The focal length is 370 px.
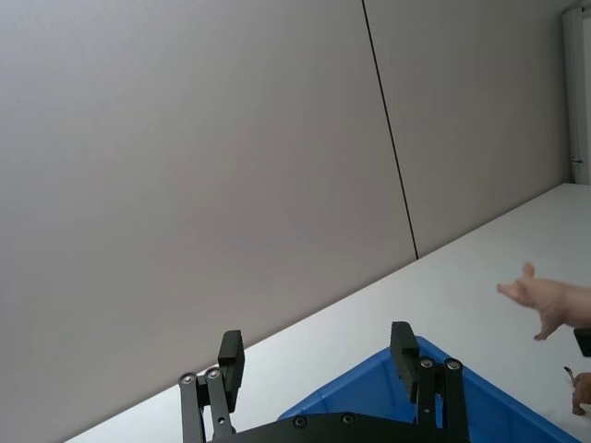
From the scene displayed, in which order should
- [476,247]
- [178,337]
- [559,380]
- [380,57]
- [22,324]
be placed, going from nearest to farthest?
[559,380], [22,324], [178,337], [380,57], [476,247]

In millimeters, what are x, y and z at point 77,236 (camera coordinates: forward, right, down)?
(464, -283, 27)

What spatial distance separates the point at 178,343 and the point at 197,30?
1.452 feet

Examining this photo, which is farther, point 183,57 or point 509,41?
point 509,41

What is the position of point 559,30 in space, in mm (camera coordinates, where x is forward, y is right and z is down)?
(723, 526, -371)

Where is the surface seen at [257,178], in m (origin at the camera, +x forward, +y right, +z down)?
(0.547, -0.060, -0.056)

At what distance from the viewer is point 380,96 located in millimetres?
607

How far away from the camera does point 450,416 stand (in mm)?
130

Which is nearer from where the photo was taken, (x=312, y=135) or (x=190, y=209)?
(x=190, y=209)

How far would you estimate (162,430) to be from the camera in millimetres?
458

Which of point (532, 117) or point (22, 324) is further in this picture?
point (532, 117)

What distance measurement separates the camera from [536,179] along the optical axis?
2.568ft

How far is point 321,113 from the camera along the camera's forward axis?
571 millimetres

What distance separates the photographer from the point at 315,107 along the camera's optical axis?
0.56m

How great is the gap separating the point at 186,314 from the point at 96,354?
0.13 metres

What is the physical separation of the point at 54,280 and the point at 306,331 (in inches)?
14.08

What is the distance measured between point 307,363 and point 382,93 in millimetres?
441

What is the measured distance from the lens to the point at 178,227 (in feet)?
1.68

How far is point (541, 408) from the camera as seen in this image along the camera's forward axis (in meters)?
0.35

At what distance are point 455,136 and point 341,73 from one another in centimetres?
26.1

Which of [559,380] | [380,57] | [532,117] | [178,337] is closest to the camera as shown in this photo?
[559,380]

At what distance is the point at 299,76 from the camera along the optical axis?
21.55 inches

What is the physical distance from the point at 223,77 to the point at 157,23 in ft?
0.34
